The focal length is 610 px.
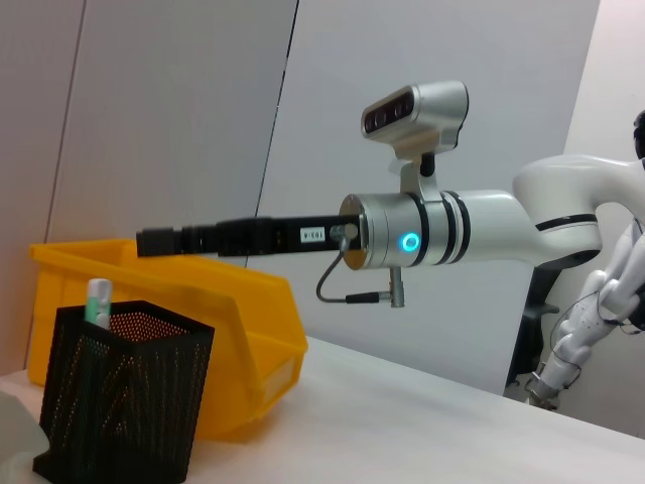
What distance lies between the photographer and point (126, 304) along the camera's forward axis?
0.43 meters

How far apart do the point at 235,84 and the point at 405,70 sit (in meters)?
0.24

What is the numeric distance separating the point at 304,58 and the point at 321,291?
33.8cm

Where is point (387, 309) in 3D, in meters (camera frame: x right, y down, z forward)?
(0.102, 0.092, 0.874)

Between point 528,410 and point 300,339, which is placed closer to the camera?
point 300,339

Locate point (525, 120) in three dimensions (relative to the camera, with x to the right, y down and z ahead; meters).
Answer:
(0.276, -0.164, 0.815)

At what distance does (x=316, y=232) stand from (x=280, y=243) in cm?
2.9

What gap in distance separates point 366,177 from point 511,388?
1770mm

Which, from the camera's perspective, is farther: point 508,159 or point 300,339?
point 508,159

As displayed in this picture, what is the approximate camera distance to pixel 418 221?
0.48 meters

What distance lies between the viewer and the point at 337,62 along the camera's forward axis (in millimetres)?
874

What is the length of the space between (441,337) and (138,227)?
438mm

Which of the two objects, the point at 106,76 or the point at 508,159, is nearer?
the point at 106,76

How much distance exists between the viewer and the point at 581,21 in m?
0.79

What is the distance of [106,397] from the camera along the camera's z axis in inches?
14.32

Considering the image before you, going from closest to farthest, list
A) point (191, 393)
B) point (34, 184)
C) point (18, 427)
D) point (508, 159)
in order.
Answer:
point (18, 427) < point (191, 393) < point (34, 184) < point (508, 159)

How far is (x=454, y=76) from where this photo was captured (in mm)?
834

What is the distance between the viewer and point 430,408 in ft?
2.23

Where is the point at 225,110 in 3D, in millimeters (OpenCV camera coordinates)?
(-114, -169, 773)

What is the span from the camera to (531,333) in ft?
7.67

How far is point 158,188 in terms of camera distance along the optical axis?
2.243 feet

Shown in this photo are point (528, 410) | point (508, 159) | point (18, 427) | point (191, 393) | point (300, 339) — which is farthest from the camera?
point (508, 159)

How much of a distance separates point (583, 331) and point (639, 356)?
793 mm
